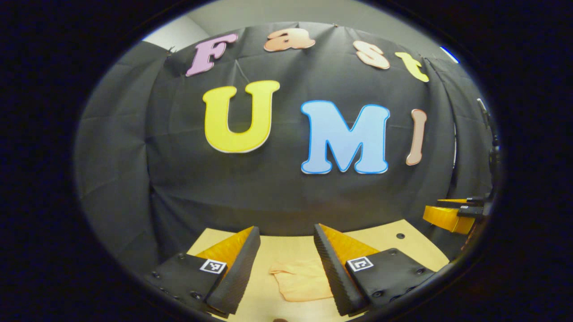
[request] Straight-line distance, the worktop at x=384, y=232 to point x=291, y=194, in millimetres? Tell me briefly.
[reply] Close to 333 mm.
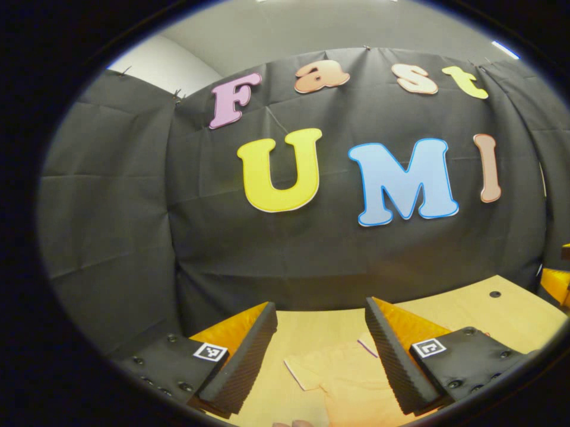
[request] Straight-line distance, point x=206, y=177 to point x=225, y=182, in millimetres? Tell me briefly.
[reply] Close to 112 mm.
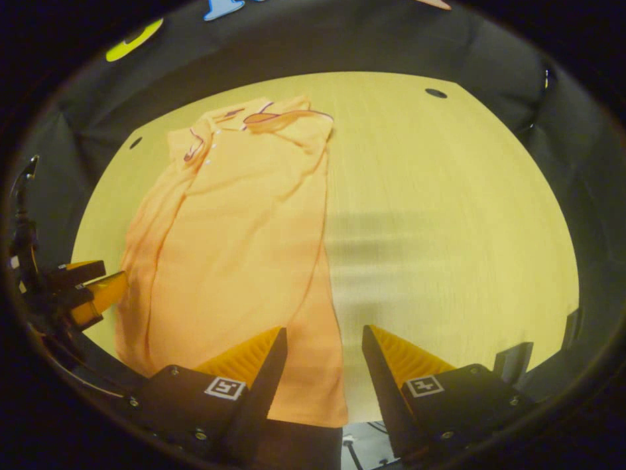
[request] Straight-line distance, point x=434, y=95 to the table at x=462, y=228, in millimetres? Tell me briefly.
[reply] Close to 383 mm.
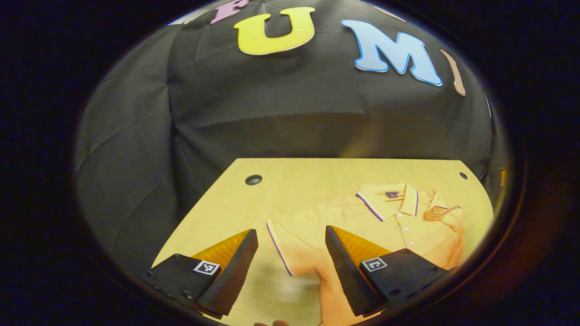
[request] Straight-line distance, the wooden table at x=294, y=181 to the orange polo shirt at x=398, y=226, in millimetres? Tell me briefly.
[reply] Close to 321 mm.
